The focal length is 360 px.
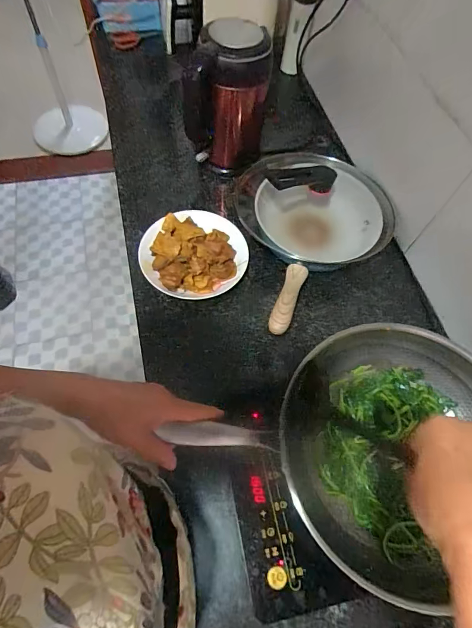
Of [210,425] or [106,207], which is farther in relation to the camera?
[106,207]

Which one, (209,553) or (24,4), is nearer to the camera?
(209,553)

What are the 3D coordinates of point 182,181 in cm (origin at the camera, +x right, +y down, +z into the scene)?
(-12.8, -31.7, 87.0)

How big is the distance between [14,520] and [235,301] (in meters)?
0.504

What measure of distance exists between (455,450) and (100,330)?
153.4 cm

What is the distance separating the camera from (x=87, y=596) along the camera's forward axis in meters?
0.228

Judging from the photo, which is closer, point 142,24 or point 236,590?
point 236,590

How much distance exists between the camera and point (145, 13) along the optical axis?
111.0 cm

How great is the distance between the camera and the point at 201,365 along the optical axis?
63.9cm

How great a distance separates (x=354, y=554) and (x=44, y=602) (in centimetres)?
37.1

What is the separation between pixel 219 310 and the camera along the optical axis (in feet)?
2.253

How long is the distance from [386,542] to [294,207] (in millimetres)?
627

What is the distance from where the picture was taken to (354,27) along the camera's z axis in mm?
899

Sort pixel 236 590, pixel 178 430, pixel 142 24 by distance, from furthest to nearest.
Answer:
pixel 142 24
pixel 236 590
pixel 178 430

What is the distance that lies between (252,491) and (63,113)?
2331 mm

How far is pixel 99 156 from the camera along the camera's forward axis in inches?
85.57

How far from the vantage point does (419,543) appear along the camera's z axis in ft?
1.468

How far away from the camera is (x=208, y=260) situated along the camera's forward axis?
670 mm

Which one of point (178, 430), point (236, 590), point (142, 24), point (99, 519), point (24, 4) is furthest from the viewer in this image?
point (24, 4)

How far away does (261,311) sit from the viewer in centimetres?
68.3

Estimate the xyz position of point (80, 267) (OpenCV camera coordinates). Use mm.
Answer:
(-763, -229, 1780)

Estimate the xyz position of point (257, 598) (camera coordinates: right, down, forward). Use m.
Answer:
(0.026, 0.348, 0.443)

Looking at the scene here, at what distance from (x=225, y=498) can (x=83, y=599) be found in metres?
0.329
